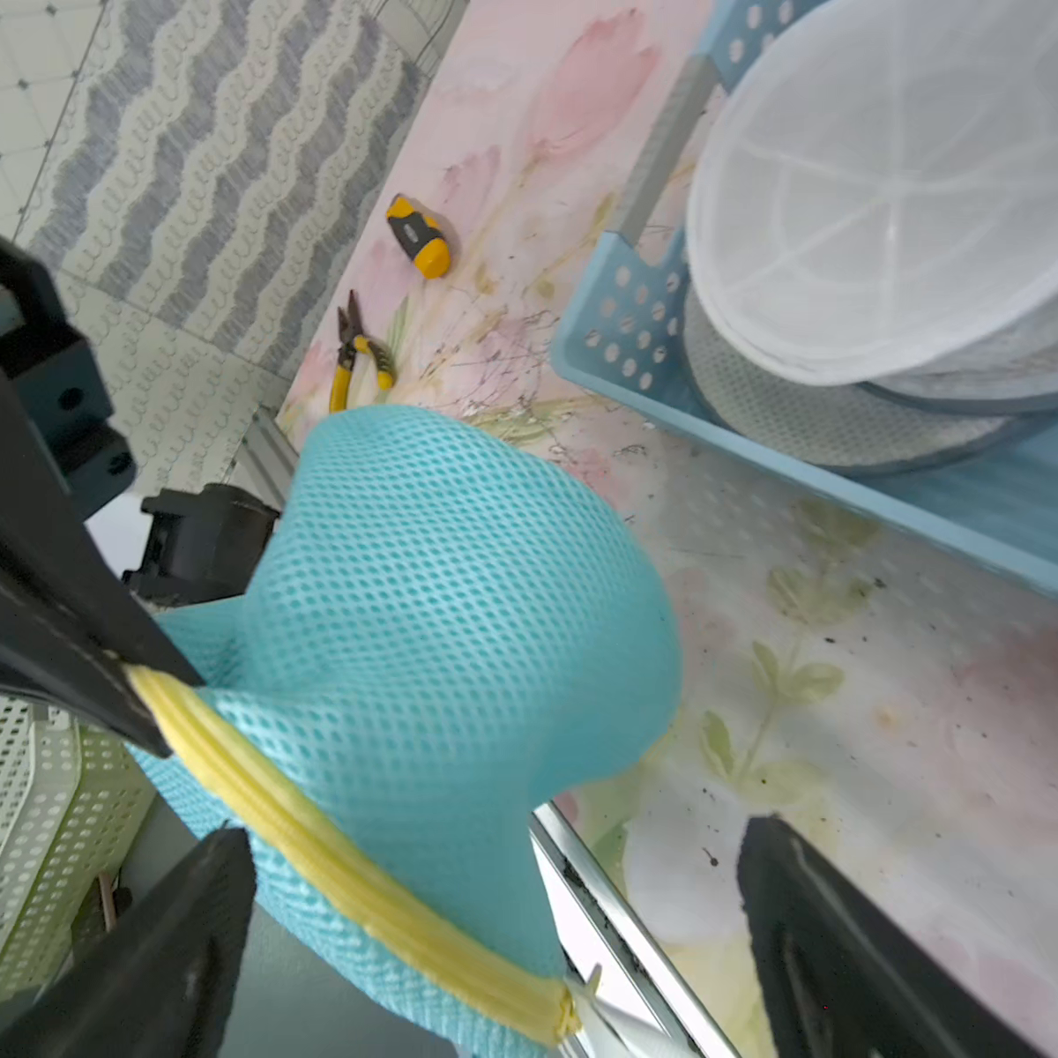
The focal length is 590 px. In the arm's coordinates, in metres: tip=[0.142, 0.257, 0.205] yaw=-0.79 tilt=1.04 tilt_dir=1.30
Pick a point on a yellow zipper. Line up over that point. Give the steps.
Yellow zipper: pixel (525, 1001)
Spot straight below the gripper: (821, 809)
Offset right in the picture ≈ -0.021 m
Offset up in the picture ≈ -0.028 m
Picture right, in the arm's axes = (cos(yaw), sin(yaw)) = (cos(-0.79), sin(-0.79)) = (0.704, -0.710)
Picture up, in the arm's axes = (-sin(yaw), cos(yaw)) = (0.710, 0.704)
Move = offset right × picture right + offset up × picture up = -0.021 × (0.704, -0.710) + (-0.028) × (0.710, 0.704) = (-0.035, -0.005) m
Target = tip + move = (0.142, 0.257) + (-0.035, -0.005) = (0.107, 0.252) m
Distance to move = √((-0.035)² + (-0.005)²) = 0.035 m
Lined up already (within 0.02 m)? 0.035 ≥ 0.02, so no
